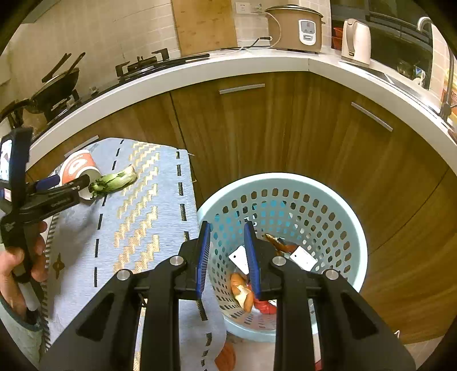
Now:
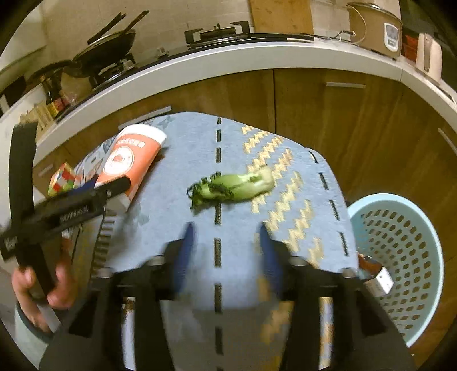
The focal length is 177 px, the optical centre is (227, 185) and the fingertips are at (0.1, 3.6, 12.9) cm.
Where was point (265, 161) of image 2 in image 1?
[138, 164]
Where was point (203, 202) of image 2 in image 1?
[98, 194]
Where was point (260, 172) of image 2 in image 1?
[124, 170]
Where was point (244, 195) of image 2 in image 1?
[116, 186]
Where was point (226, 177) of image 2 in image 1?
[106, 176]
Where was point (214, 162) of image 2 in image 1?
[110, 170]
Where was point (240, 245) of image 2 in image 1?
[111, 215]
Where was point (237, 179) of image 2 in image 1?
[111, 176]
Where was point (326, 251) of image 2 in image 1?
[160, 216]
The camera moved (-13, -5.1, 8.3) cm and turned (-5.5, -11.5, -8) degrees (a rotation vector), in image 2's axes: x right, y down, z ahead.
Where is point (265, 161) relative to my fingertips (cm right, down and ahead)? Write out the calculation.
In image 1: (138, 164)
Lens distortion: too large to triangulate
Depth ~ 20.1 cm
Right of the camera = (x - centre x) * depth / focal length = (265 - 227) * 20.1 / 177 = 4.3 cm
Down from the camera = (y - centre y) * depth / focal length = (161 - 185) * 20.1 / 177 = -2.7 cm
Offset = (right, down, depth) - fingertips = (4.3, -2.7, 20.1) - (0.1, 3.6, 12.9) = (4.2, -6.3, 7.2) cm
Would the fingertips close on that exact spot? no
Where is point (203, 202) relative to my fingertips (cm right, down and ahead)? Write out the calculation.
In image 1: (98, 194)
Lens distortion: too large to triangulate
Depth ~ 16.9 cm
Right of the camera = (x - centre x) * depth / focal length = (203 - 227) * 16.9 / 177 = -2.3 cm
Down from the camera = (y - centre y) * depth / focal length = (202 - 185) * 16.9 / 177 = 1.6 cm
Offset = (right, down, depth) - fingertips = (-2.3, 1.6, 16.9) - (0.1, 3.6, 12.9) = (-2.4, -2.0, 4.0) cm
Would the fingertips close on that exact spot? no
